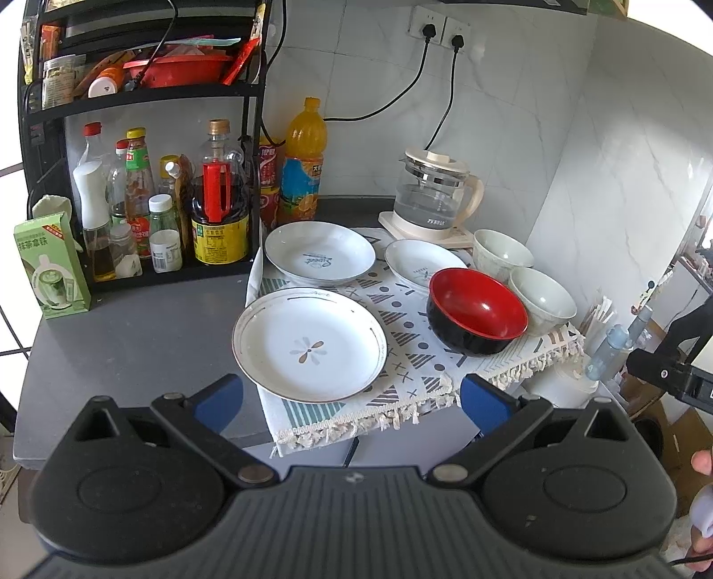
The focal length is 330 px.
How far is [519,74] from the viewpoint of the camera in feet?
2.378

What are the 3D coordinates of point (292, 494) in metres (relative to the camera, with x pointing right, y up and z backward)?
(-0.011, -0.036, -0.053)

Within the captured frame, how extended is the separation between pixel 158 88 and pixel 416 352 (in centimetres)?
53.4

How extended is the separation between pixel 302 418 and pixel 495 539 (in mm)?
347

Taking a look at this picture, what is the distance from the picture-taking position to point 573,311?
1.721ft

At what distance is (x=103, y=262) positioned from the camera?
0.436 meters

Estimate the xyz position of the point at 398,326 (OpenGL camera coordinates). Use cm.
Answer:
(7.2, -4.3, -52.0)

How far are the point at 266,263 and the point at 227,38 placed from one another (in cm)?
42.7

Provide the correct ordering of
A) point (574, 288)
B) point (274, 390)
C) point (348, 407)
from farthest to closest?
point (574, 288) → point (348, 407) → point (274, 390)

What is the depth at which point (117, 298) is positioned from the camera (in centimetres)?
45.1

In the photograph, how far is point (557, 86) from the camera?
0.797 meters

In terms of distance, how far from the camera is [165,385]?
1.184ft

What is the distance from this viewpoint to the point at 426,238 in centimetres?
71.7

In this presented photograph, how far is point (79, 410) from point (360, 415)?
365 mm

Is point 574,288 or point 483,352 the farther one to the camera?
point 574,288

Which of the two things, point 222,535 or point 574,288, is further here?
point 574,288

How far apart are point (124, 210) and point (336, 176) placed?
47.7 centimetres

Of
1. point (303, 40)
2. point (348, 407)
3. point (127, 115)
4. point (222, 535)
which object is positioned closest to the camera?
point (222, 535)

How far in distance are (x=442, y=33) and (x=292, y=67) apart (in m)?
0.374

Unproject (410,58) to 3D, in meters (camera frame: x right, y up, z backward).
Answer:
(0.130, 0.549, -0.606)

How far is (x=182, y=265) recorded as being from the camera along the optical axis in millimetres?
526

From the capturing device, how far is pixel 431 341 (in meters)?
0.508

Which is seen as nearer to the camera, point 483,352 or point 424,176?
point 483,352
